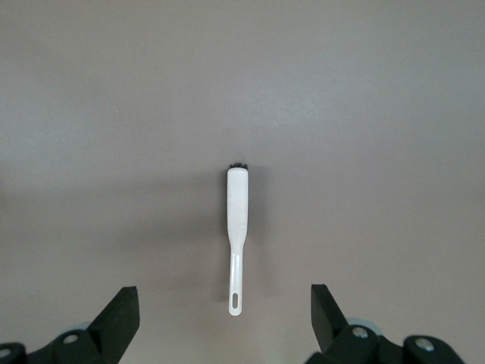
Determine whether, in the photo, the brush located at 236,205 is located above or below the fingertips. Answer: above
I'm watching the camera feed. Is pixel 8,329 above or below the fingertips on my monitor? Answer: below
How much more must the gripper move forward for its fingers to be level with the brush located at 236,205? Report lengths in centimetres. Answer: 38.3 cm
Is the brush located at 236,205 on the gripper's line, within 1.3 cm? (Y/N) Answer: N
